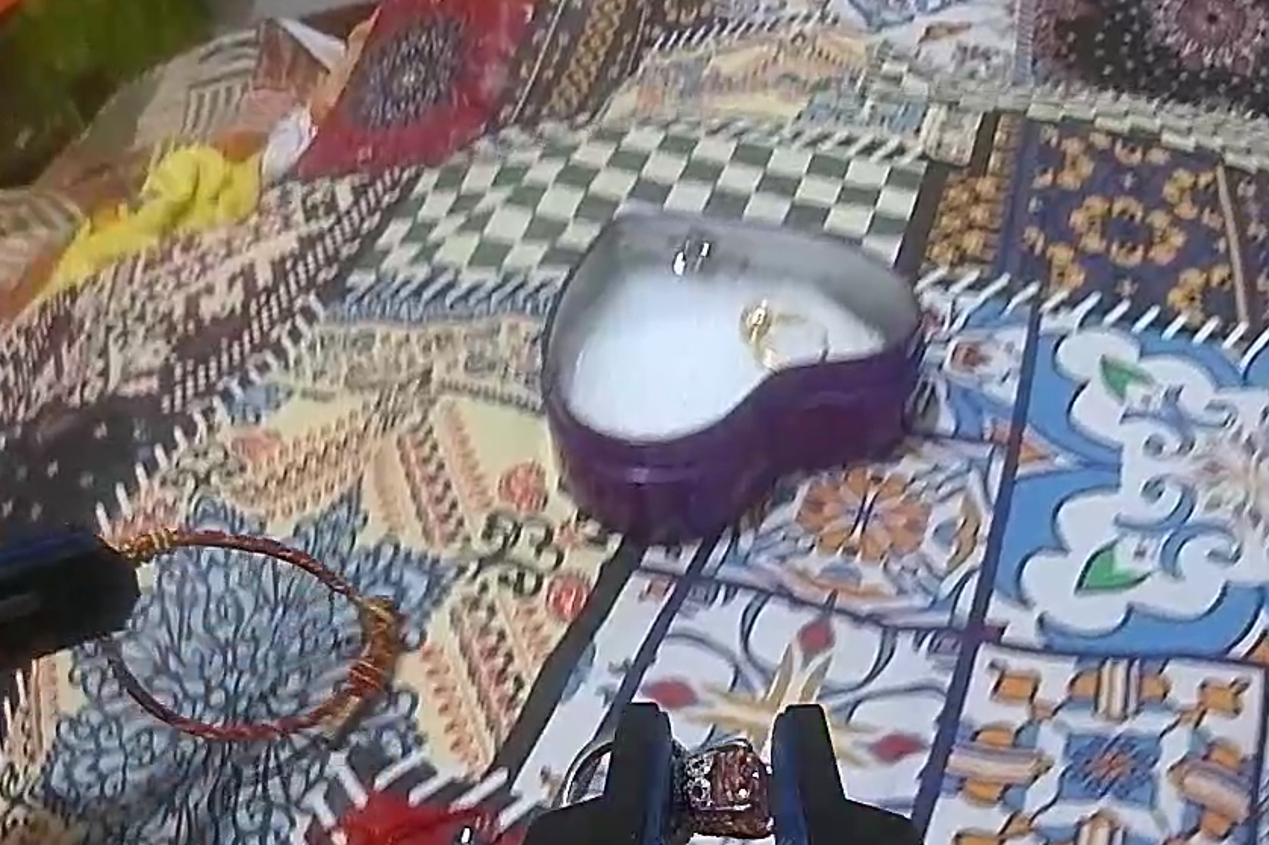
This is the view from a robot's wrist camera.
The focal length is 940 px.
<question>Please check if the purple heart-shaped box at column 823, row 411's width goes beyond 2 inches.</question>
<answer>Yes</answer>
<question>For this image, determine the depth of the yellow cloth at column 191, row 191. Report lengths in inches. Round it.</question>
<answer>25</answer>
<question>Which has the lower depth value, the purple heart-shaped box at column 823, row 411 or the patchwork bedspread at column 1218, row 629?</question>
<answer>patchwork bedspread</answer>
